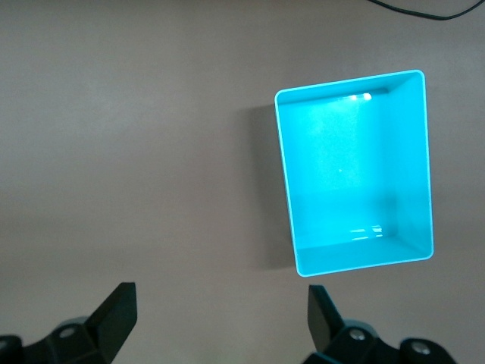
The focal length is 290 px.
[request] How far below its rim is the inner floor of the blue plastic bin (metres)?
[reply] ~0.100 m
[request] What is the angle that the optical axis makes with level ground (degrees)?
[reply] ~82°
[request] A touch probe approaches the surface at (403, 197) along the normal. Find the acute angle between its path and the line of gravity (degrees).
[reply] ~71°
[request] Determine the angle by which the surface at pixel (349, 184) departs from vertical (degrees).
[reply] ~90°
